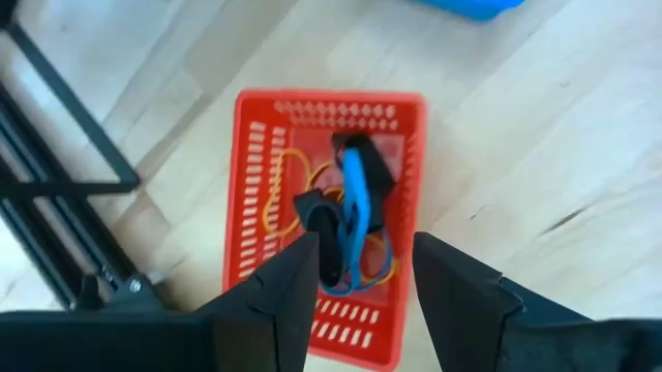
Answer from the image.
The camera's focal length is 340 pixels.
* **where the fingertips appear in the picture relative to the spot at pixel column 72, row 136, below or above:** below
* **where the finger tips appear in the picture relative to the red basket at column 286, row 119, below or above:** below
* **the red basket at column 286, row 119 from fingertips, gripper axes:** 44 mm to the left / 21 mm up / 140 mm forward
